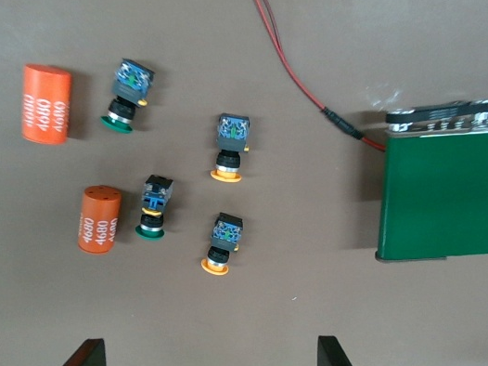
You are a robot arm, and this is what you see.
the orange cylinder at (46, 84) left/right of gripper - left
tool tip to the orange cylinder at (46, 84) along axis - 9.4 inches
